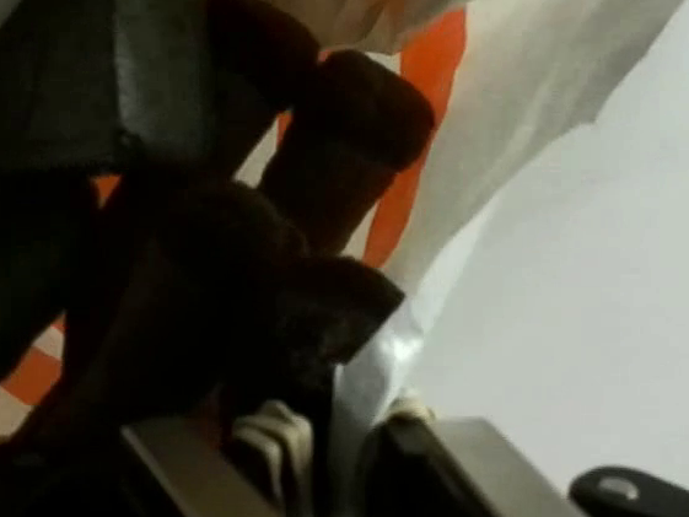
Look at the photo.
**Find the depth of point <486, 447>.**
0.130 metres

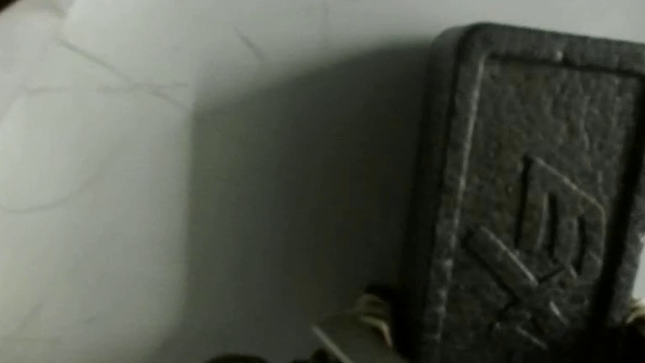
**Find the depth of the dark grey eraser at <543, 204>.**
0.128 metres

